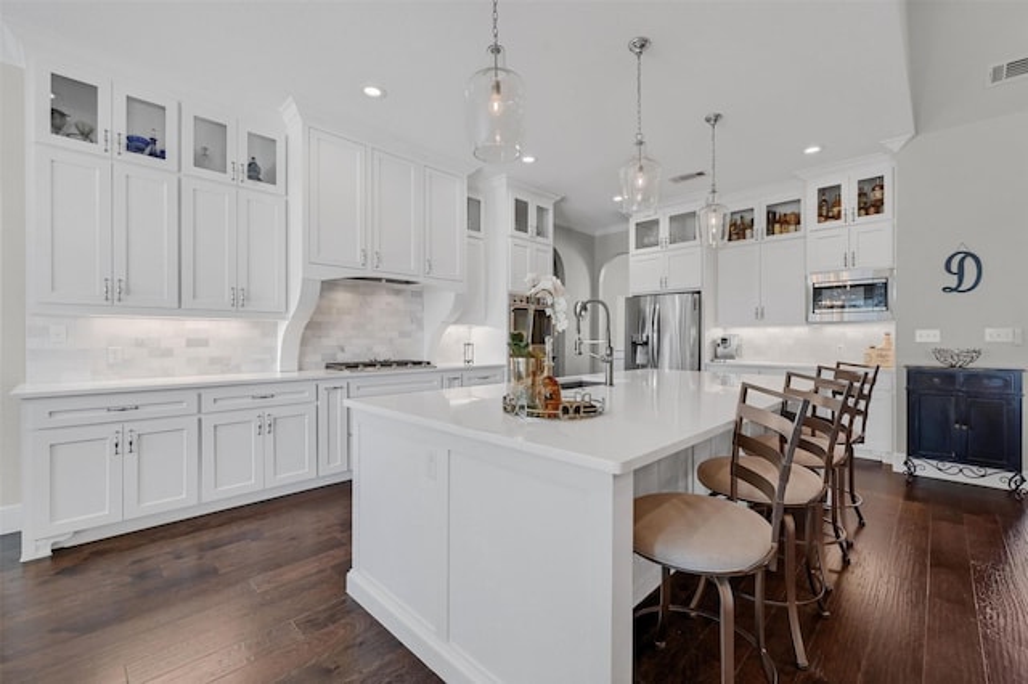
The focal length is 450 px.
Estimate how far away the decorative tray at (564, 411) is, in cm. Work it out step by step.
Opposite edges: (502, 408), (604, 405)
True size ≈ 37.7 cm
Size in the image = √((604 - 502)² + (408 - 405)²) = 102 px
Distance = focal length × true size / size in the image = 450 × 37.7 / 102 = 166.3 cm
